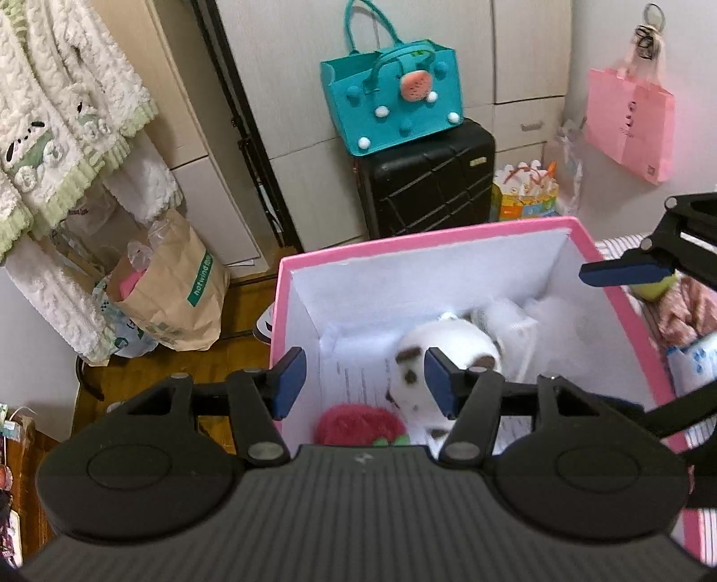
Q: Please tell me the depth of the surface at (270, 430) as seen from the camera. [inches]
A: 3 inches
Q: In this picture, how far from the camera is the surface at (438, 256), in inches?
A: 8 inches
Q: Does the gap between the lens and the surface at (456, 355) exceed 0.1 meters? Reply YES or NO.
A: YES
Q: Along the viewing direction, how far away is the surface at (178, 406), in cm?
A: 7 centimeters
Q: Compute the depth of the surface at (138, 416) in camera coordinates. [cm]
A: 6 centimeters
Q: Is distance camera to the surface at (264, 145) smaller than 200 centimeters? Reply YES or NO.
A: YES
